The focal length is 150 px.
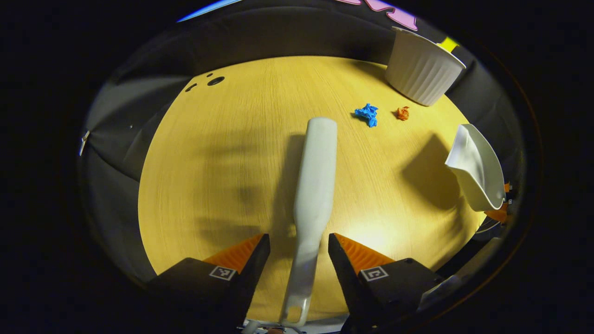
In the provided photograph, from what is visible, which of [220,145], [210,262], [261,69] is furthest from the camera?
[261,69]

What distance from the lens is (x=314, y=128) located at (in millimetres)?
163

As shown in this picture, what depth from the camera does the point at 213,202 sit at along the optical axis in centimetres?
17.6

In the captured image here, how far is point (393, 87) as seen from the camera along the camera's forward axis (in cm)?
30.2

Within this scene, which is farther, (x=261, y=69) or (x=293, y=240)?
(x=261, y=69)

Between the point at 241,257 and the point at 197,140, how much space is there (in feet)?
0.75

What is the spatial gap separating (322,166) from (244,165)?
0.11 m

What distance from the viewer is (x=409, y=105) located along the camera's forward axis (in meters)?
0.27

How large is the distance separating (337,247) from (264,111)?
253 millimetres

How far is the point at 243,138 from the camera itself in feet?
0.71

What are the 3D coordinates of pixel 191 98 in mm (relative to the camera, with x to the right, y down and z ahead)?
(-272, -211, 274)

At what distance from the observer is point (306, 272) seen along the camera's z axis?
97mm

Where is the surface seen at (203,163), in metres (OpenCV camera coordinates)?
(-0.144, -0.011, 0.200)

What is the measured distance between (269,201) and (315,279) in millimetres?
131

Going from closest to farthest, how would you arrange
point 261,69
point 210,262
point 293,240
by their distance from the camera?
1. point 210,262
2. point 293,240
3. point 261,69

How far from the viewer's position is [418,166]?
201mm

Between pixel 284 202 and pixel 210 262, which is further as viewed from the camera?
pixel 284 202

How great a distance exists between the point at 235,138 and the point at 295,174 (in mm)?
117

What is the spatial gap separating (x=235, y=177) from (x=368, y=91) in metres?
0.35

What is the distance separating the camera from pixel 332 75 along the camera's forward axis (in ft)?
0.99

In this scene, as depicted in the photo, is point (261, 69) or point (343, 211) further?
point (261, 69)

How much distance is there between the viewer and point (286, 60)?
13.35 inches

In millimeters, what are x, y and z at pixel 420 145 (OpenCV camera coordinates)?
(252, -56, 221)
